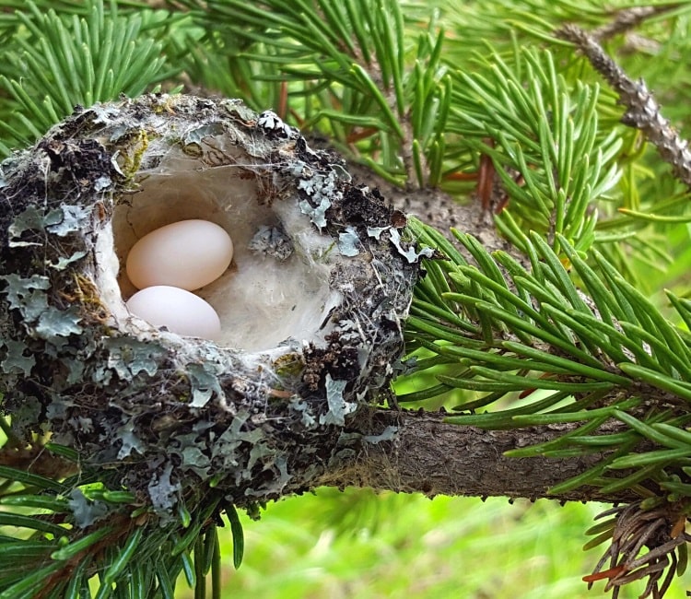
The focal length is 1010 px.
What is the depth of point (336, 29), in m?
0.123
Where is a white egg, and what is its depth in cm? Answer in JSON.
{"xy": [181, 255], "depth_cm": 12.5}
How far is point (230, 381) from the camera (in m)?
0.100
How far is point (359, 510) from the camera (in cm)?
16.1
